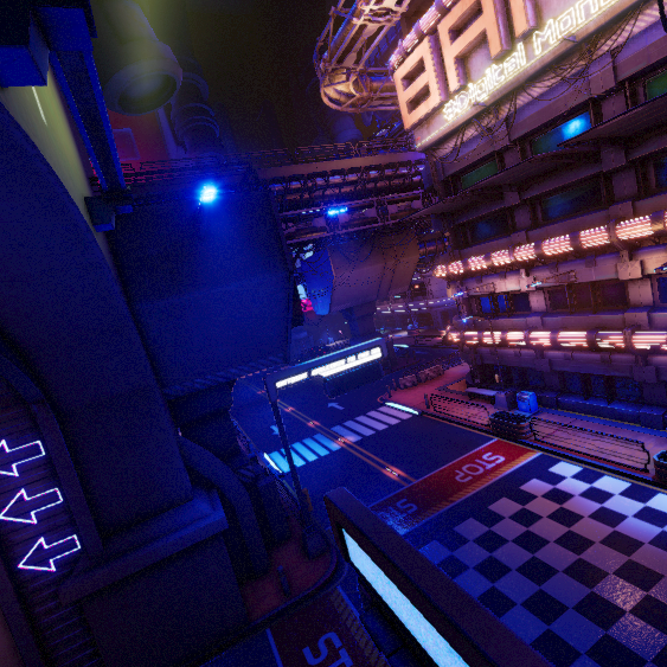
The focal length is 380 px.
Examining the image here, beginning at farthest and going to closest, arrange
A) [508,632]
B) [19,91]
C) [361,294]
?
[361,294], [19,91], [508,632]

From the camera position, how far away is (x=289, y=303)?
13.7 meters

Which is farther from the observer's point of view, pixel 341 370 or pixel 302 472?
pixel 302 472

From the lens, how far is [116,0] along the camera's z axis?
10.7m

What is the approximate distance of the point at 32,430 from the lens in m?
10.0

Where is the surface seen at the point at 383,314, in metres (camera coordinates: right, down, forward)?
(8.85, -3.33, 68.25)

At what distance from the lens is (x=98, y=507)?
1070 centimetres

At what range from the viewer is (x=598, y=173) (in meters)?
16.9

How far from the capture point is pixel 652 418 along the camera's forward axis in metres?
17.2

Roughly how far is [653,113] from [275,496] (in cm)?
1932

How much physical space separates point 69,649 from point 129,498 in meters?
4.26

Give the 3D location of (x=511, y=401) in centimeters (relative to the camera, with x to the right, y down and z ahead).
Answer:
(1077, 413, 2304)

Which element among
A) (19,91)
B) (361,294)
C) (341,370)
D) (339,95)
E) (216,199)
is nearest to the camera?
(19,91)

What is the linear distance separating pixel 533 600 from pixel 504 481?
6146mm

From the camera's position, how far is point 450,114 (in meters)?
21.3

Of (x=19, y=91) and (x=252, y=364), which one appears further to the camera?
(x=252, y=364)

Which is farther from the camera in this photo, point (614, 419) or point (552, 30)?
point (614, 419)

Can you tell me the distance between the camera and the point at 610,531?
40.7 feet

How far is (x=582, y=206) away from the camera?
18.3m

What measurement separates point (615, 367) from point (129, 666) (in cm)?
2221

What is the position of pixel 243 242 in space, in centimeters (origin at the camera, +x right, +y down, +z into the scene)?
(-288, -289, 1210)

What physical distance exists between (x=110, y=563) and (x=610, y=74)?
24.4m

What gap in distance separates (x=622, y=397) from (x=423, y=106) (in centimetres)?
1895
